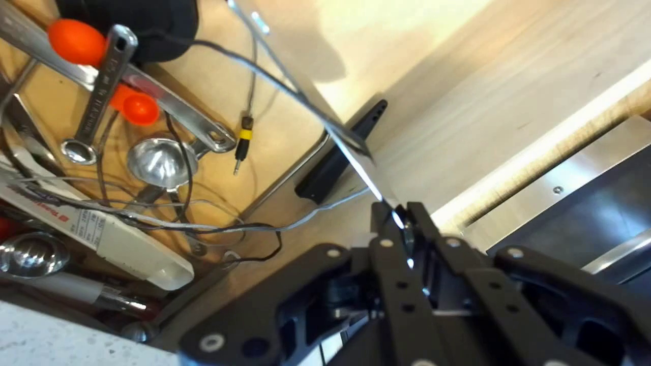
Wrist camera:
Say the depth of the spot at 175,163. Answer in a sentence.
Answer: From the lens, the spot at 175,163 is about 9.4in away.
The spot at 308,205 from the spot at 59,285, distance? Answer in a sentence.
Answer: The distance from the spot at 308,205 to the spot at 59,285 is 7.8in.
Range to the spot at 308,205? Answer in a sentence.
Answer: From the lens, the spot at 308,205 is about 11.5in away.
camera to the spot at 124,235 distance pls
Answer in a sentence.
Answer: The depth of the spot at 124,235 is 10.5in.
Guess how far the spot at 373,216 is from the lens. Answer in a sentence.
Answer: From the lens, the spot at 373,216 is about 6.3in away.
How far apart, point to point, are the spot at 175,163 and the spot at 124,235? Answer in a sentence.
Answer: The distance separating the spot at 175,163 and the spot at 124,235 is roughly 2.9in.
What's the camera depth reading for the spot at 59,285? Answer in a sentence.
Answer: The spot at 59,285 is at a depth of 11.2in.
distance from camera to the spot at 137,263? Answer in a sentence.
Answer: Seen from the camera, the spot at 137,263 lies at a depth of 11.2in.
